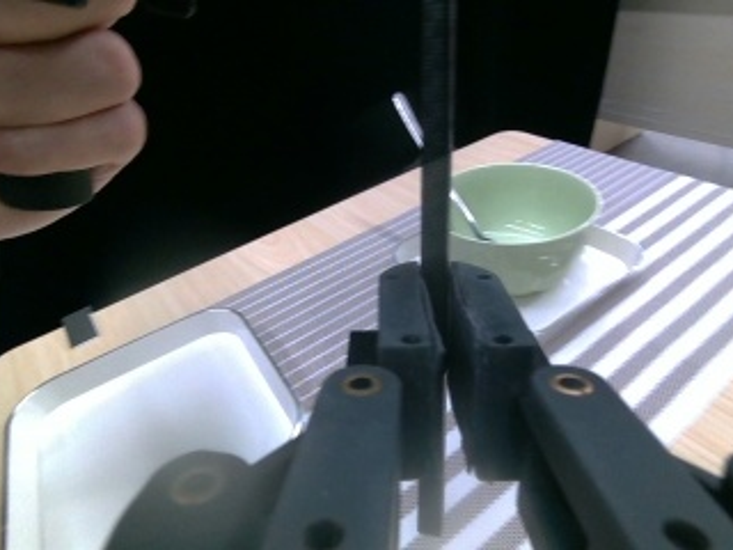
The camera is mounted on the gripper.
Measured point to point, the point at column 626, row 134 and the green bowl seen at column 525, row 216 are 75.6 inches apart.
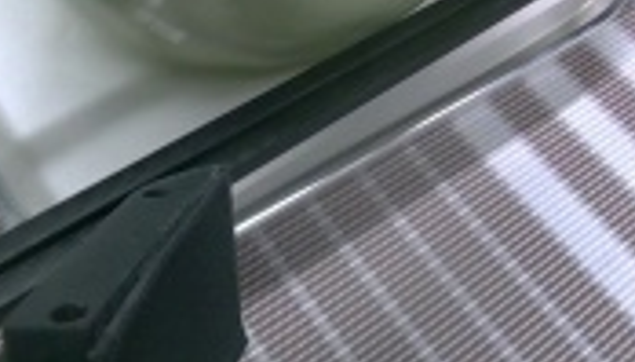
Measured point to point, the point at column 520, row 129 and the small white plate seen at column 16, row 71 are 4.4 inches apart.
